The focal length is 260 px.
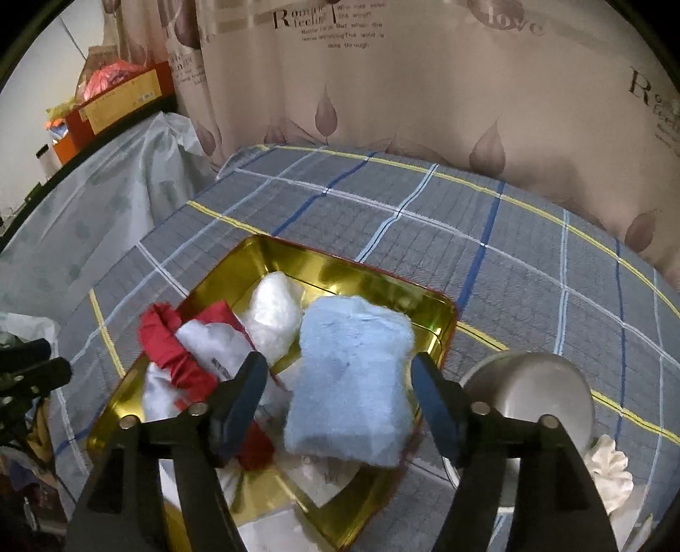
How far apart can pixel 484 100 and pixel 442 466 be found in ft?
1.281

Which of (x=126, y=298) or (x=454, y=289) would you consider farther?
(x=126, y=298)

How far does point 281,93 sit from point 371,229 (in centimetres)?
37.8

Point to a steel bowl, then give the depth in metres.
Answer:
(531, 395), 0.113 metres

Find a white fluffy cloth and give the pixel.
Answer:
[607, 463]

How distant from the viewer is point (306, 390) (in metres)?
0.126

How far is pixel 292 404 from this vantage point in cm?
12.3

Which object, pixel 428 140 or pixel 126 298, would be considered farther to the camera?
pixel 428 140

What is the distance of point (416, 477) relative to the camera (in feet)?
0.421

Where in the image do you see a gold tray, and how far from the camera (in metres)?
(335, 265), 0.189 metres

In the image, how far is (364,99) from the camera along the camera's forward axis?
0.333 metres

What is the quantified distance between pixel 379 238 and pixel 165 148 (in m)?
0.733

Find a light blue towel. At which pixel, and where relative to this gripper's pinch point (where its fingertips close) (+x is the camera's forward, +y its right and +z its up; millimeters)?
(352, 374), offset (-1, 6, -7)

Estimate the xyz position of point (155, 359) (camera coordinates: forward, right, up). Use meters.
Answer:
(0.127, -0.112, -0.043)

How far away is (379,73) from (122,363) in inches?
19.17

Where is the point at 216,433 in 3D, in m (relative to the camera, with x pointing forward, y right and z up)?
(0.065, -0.037, -0.044)

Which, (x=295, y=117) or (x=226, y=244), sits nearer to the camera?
(x=226, y=244)

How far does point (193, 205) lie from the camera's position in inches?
14.13

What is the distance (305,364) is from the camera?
0.138 metres

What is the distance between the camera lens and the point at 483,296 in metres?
0.208

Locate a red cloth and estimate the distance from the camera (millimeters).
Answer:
[169, 352], 129 millimeters

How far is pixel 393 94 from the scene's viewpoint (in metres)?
0.299
